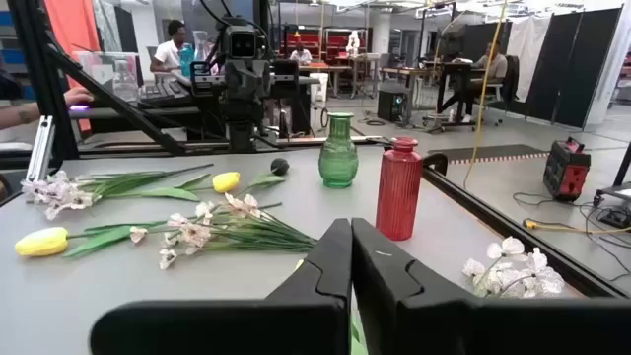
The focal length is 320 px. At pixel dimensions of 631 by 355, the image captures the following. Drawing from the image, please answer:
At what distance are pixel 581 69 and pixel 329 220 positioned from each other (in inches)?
237.98

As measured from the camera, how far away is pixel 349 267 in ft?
0.233

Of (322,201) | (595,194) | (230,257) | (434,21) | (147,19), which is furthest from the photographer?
(434,21)

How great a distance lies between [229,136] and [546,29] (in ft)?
20.188

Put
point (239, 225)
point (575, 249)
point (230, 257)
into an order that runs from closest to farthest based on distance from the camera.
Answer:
point (230, 257)
point (239, 225)
point (575, 249)

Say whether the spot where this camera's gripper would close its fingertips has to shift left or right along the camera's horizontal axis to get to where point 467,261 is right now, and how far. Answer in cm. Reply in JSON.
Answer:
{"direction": "right", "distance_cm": 16.2}

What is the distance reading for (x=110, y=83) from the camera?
3.703 feet

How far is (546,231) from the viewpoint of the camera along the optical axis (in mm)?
2211

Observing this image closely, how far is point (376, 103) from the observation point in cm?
550.4

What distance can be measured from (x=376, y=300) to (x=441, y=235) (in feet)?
1.333

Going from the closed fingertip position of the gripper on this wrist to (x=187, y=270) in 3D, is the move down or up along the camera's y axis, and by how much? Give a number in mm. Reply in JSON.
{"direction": "down", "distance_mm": 86}

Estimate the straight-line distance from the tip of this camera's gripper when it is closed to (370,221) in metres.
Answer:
0.378

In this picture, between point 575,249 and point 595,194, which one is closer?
point 575,249

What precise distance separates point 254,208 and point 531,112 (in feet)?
20.733

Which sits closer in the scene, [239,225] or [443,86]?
[239,225]

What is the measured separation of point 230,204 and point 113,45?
5.368 metres

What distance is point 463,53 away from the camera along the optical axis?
5.255 meters

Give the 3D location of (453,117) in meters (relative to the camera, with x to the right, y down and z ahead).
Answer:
(2.230, -1.012, 5.321)

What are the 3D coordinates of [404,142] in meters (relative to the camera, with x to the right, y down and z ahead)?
(0.106, -0.045, 0.398)

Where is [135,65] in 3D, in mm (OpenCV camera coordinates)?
(-681, -418, 1172)

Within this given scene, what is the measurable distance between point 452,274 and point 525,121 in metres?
6.257

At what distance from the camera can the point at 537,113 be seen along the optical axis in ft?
17.599

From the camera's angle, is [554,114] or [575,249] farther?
[554,114]

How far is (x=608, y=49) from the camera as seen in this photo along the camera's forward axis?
4465 mm

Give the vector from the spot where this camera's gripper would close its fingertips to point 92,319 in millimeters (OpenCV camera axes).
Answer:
(-221, 111, 182)

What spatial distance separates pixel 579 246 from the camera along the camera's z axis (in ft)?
6.667

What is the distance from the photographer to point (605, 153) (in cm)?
380.1
